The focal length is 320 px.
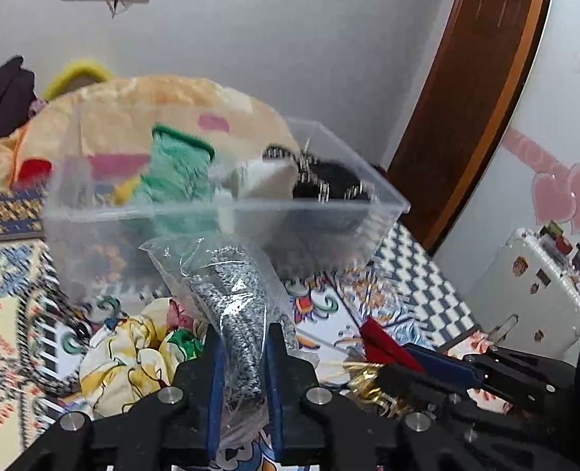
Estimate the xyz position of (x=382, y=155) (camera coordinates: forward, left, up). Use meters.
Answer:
(2.482, -0.759, 0.644)

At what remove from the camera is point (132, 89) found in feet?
2.243

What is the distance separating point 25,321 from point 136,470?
16.7cm

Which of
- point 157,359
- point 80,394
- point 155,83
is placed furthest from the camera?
point 155,83

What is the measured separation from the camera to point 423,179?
217.2 centimetres

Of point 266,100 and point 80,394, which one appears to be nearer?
point 80,394

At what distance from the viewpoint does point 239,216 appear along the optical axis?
18.1cm

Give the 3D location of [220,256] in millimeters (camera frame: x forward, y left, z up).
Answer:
(129, 28, -8)

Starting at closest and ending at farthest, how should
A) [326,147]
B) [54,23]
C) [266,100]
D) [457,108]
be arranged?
[326,147], [54,23], [266,100], [457,108]

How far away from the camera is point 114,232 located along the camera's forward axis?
146mm

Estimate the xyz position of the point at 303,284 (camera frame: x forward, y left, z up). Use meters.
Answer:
(0.252, -0.011, -0.038)

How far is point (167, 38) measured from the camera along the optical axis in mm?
1231

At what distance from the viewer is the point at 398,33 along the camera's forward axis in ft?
5.806

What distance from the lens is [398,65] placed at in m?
1.947

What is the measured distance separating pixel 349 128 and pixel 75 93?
71.36 inches

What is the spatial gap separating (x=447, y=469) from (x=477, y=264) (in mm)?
1481

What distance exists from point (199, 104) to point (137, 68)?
2.700 feet

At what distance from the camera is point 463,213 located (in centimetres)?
134.4

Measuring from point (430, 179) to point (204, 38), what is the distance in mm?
1700

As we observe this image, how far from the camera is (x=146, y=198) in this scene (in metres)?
0.180

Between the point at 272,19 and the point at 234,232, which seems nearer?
the point at 234,232

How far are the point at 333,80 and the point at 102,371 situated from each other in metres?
2.034

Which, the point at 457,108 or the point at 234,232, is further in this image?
the point at 457,108
